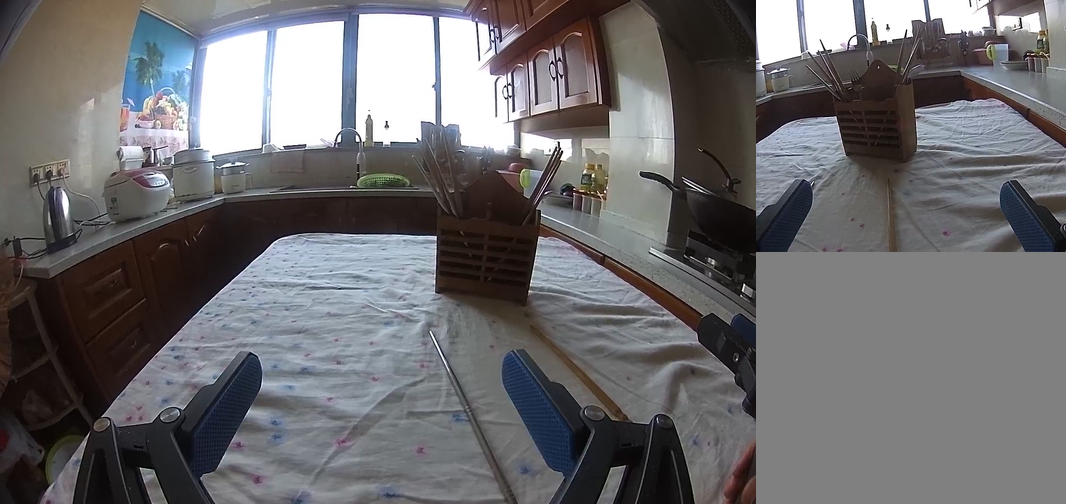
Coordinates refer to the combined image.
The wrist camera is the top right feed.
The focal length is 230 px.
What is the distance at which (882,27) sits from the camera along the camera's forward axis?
187.6 centimetres

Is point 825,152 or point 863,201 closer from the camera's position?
point 863,201

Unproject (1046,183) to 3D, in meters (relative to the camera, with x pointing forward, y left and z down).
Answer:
(0.259, -0.182, 0.079)

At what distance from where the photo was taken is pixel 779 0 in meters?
1.767

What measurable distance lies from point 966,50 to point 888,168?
4.966 ft

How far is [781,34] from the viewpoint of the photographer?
1.883 meters

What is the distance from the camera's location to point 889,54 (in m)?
1.813

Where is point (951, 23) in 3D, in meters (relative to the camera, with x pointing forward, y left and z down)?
(1.881, -0.373, -0.925)

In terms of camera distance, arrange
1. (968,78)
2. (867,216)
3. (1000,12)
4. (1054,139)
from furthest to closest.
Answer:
(1000,12), (968,78), (1054,139), (867,216)

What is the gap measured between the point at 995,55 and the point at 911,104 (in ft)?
3.586

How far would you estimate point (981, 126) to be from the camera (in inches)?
19.59

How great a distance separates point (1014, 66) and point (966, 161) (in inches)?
38.58

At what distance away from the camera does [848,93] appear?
0.408 metres

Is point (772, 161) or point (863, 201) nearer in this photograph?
point (863, 201)

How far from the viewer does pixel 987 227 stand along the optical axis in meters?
0.209

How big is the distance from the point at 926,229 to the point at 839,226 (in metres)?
0.099

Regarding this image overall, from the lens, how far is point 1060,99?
447 mm
